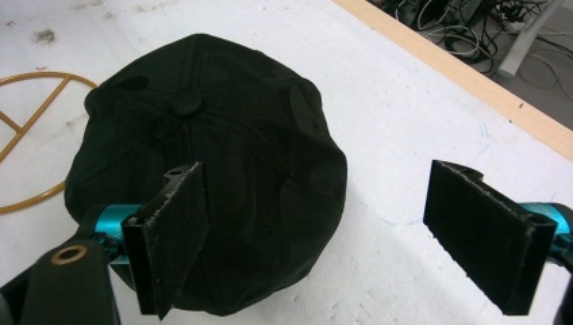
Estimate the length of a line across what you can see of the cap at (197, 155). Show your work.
True size ≈ 16.2 cm
Edge pixels: (109, 78), (317, 258)
Apparent size = √((317 - 109)² + (258 - 78)²) = 275 px
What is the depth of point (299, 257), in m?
0.162
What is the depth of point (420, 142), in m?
0.294
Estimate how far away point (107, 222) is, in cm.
7.0
